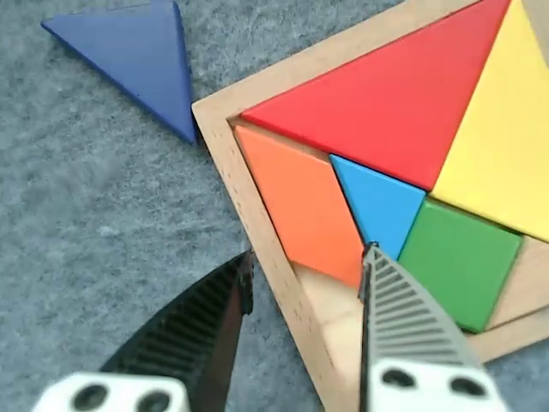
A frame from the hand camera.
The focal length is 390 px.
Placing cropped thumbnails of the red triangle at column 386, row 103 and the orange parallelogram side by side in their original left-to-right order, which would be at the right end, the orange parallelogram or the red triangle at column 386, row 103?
The red triangle
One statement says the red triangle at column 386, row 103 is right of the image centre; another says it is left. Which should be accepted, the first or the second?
The first
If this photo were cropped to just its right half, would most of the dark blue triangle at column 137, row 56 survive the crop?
No
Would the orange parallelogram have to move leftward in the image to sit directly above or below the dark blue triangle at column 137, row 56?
Yes
